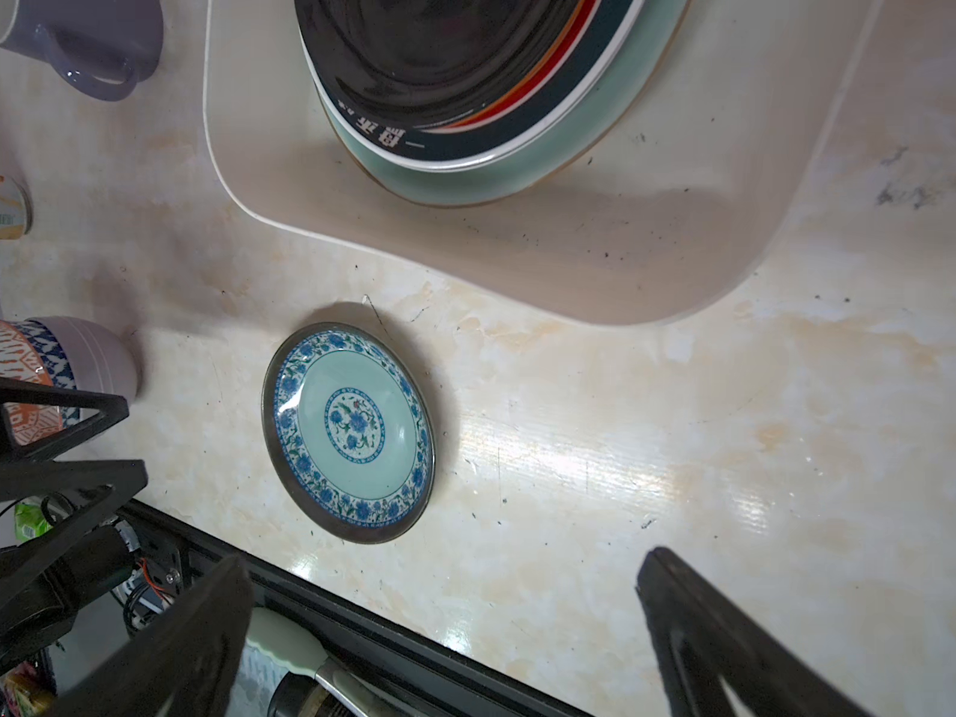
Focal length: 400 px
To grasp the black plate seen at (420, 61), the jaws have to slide left.
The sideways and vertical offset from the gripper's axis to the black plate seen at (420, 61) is 1.0 centimeters to the left and 11.4 centimeters up.
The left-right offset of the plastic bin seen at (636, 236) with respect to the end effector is 9.6 centimeters to the right.
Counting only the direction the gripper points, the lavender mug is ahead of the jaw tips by 28.9 centimeters.
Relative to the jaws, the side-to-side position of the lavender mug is 24.4 centimeters to the left.
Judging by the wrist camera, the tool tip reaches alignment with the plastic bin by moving up.
